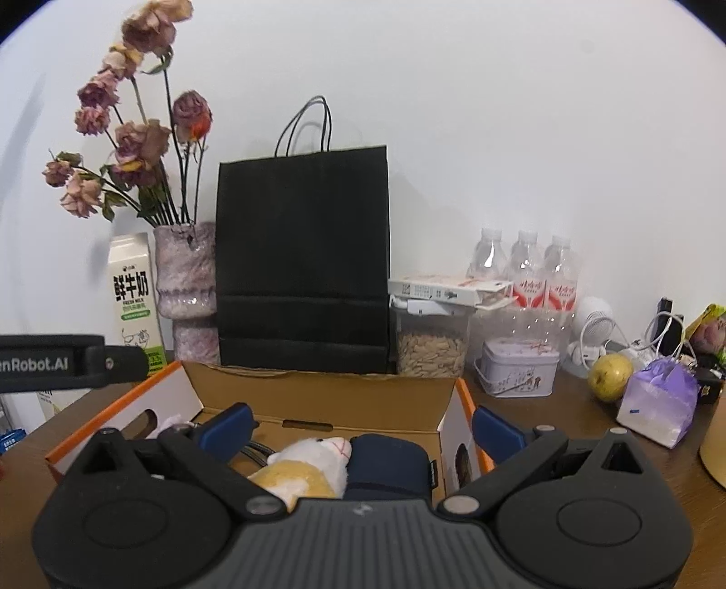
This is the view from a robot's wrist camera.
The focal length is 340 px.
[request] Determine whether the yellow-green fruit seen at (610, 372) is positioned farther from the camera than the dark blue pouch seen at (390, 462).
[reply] yep
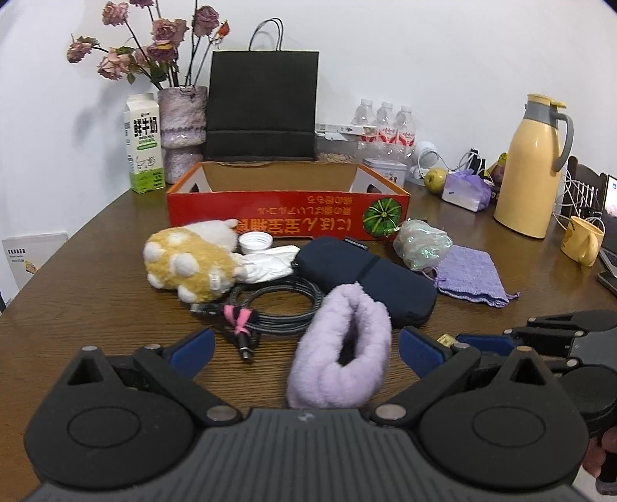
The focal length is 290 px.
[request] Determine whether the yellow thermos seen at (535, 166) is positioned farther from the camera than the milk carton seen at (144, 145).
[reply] nope
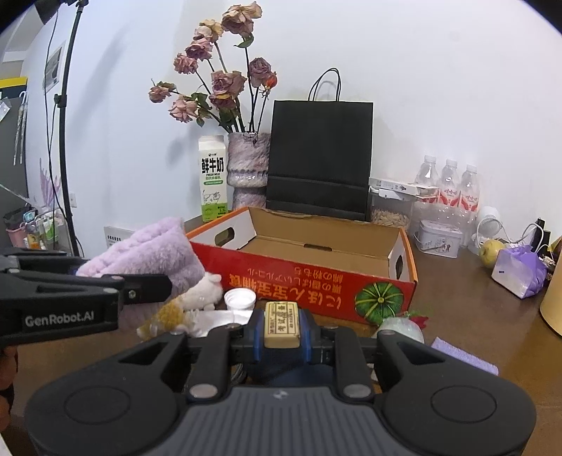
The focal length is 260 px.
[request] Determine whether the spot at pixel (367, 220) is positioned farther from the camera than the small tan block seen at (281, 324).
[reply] yep
